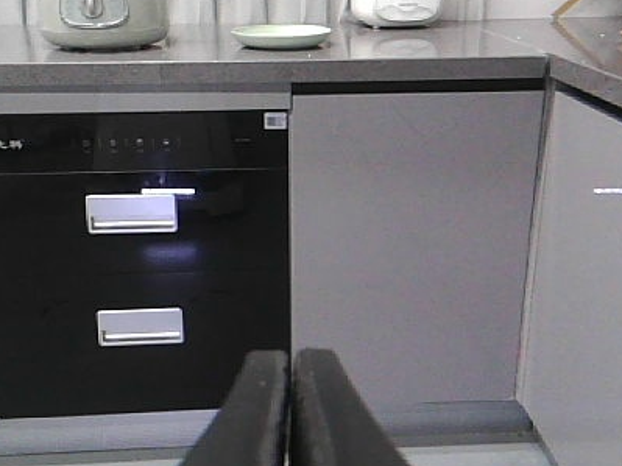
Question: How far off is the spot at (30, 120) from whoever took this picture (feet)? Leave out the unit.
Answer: 4.4

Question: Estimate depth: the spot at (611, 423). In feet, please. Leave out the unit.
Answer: 3.9

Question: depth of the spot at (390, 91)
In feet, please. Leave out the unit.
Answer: 4.5

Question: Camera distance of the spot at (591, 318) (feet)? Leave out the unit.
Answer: 4.1

